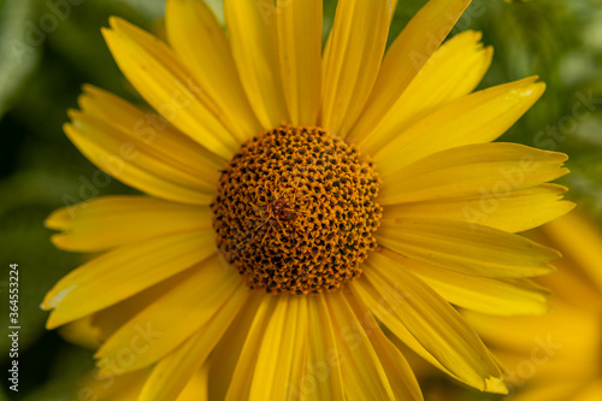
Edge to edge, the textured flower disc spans 0.8 inches.
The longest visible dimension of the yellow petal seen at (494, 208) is 0.9 inches.
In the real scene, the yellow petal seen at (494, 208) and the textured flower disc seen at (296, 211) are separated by 1.0 inches, point to point.
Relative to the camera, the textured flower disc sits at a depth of 4.8 inches.
